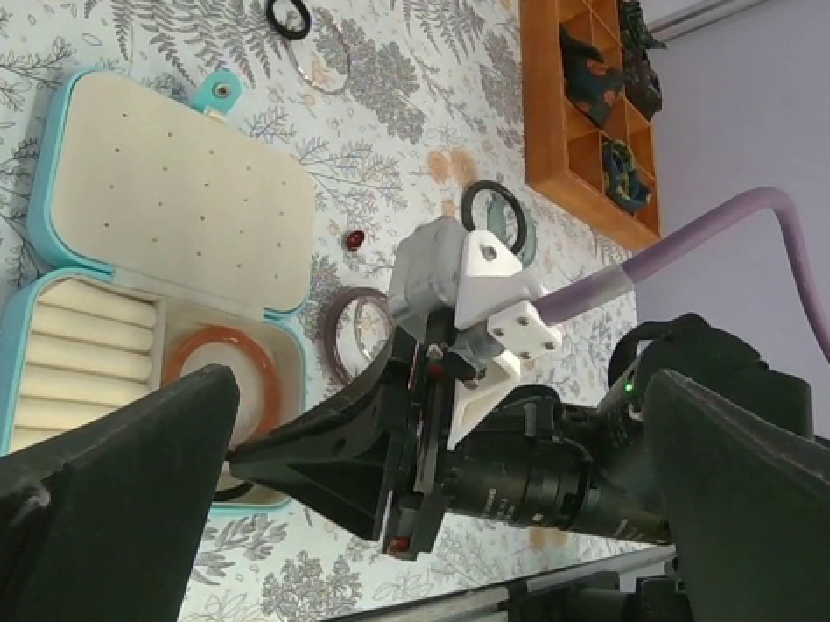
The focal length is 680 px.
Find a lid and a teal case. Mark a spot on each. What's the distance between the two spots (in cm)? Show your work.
Lid: pixel (170, 202), depth ≈ 36.3 cm
Teal case: pixel (221, 90), depth ≈ 39.7 cm
Gap across the image ≈ 7.2 cm
Depth gap = 39.7 − 36.3 = 3.4 cm
Total distance = √(gap across the image² + depth gap²) = √(7.2² + 3.4²) = 8.0 cm
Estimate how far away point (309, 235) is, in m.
0.434
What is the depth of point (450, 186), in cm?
61.6
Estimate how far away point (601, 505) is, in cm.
28.6
